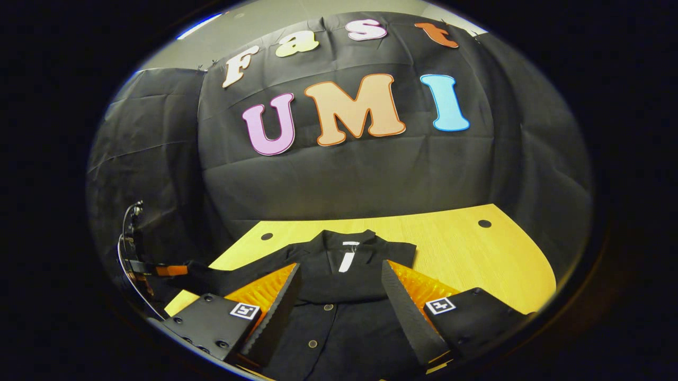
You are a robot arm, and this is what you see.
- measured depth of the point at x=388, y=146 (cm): 62
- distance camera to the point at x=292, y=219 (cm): 86
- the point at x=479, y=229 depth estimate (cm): 44
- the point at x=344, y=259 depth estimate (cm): 49
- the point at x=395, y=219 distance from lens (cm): 66
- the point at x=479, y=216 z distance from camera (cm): 52
